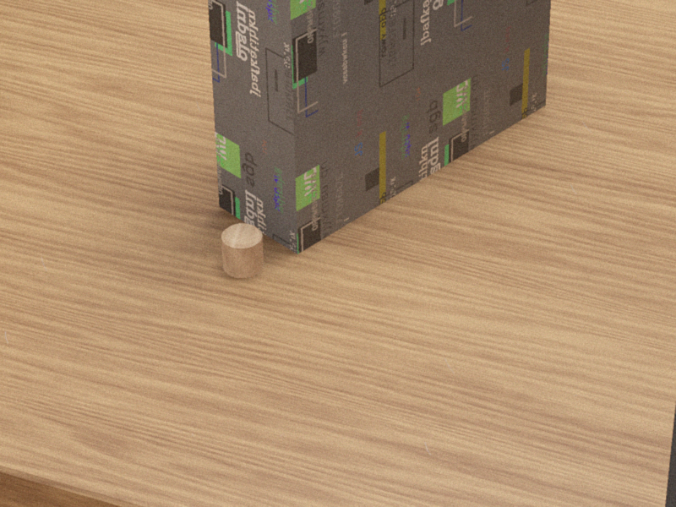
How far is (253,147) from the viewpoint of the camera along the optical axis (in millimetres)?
1145

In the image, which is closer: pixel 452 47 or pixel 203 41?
pixel 452 47

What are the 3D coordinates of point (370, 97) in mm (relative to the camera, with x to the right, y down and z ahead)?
(17, -80, 1145)

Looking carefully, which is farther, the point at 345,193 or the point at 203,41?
the point at 203,41

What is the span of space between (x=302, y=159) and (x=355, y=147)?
0.129 feet

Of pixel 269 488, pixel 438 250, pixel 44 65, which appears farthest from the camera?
pixel 44 65

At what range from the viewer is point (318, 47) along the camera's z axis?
3.602ft

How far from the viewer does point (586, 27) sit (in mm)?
1334

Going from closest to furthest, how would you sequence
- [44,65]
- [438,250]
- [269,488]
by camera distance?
[269,488] < [438,250] < [44,65]

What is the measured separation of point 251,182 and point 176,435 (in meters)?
0.168

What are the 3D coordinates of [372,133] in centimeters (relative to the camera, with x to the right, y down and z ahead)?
(1.8, -6.2, 115.9)

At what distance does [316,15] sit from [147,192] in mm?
172

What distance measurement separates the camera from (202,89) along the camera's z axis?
128.6cm

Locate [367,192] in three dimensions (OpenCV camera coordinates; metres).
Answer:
(0.016, -0.032, 1.179)

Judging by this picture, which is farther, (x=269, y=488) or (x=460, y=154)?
(x=460, y=154)

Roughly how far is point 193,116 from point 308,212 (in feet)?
0.473

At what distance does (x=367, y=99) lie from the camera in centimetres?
114.4

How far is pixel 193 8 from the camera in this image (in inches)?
53.45

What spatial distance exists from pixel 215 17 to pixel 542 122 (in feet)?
0.745

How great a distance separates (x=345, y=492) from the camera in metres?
1.017

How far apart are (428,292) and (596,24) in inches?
11.01

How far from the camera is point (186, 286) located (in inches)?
44.87

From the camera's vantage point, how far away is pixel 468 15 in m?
1.176
